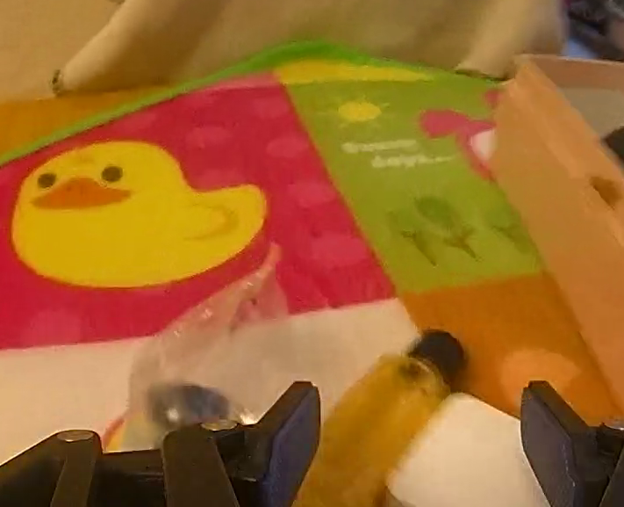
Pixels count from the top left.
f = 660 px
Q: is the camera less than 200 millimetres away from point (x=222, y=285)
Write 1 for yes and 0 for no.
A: 0
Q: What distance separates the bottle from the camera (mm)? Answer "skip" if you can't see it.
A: 180
